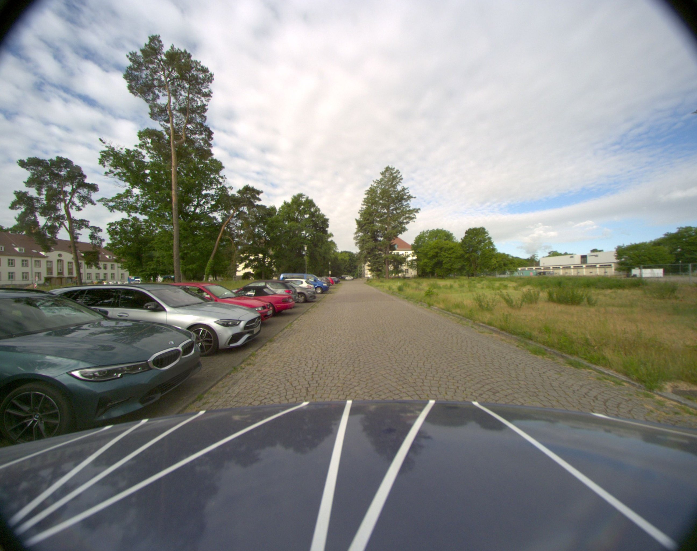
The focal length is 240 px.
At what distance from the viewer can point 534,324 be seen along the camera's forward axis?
7859 millimetres

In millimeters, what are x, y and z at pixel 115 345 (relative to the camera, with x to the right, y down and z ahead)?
(-2914, 831, 3044)

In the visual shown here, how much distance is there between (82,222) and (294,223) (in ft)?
135

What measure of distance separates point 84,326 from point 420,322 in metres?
8.29

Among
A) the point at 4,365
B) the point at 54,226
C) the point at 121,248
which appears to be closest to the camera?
the point at 4,365

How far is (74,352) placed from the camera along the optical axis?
2728 mm

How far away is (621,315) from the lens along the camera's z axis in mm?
7812

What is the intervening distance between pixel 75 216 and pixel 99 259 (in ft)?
24.7

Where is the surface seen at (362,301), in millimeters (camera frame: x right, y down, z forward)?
(822, 1499, 16087)

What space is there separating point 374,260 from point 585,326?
5626 cm

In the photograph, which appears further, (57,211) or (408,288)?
(57,211)

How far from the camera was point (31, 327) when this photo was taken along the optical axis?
3662mm

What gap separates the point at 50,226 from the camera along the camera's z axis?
38.5 m

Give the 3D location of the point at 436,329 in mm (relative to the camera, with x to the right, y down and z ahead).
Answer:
(2687, 1599, 7569)

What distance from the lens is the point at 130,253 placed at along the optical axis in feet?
190

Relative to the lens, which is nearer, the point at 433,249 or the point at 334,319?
the point at 334,319

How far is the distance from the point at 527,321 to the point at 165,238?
52149mm

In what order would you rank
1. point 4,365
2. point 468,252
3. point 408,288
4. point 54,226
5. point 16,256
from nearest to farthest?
point 4,365, point 408,288, point 54,226, point 468,252, point 16,256

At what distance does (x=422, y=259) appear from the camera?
73.6m

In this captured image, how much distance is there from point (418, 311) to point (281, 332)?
21.6ft

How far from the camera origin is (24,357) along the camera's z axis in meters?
2.54

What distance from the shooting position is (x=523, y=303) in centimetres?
1124

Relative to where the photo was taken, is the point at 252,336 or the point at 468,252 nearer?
the point at 252,336
